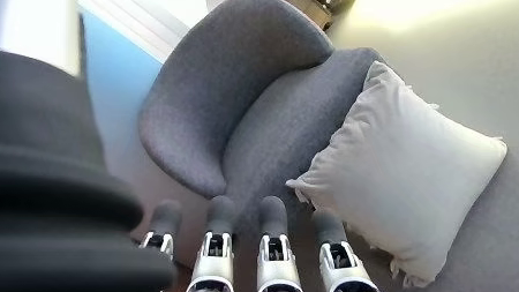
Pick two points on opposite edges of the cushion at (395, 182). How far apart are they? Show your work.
Actual size ≈ 31.9 cm
Edge pixels: (359, 232), (444, 117)
Size in the image = √((444 - 359)² + (232 - 117)²) = 143 px
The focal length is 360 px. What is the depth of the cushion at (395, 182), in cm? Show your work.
Depth = focal length · actual size / size in the image = 360 · 31.9 / 143 = 80.3 cm
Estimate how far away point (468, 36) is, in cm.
113.8
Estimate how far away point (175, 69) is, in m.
1.34
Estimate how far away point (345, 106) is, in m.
0.89
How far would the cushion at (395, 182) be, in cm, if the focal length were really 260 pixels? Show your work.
Depth = focal length · actual size / size in the image = 260 · 31.9 / 143 = 58.0 cm
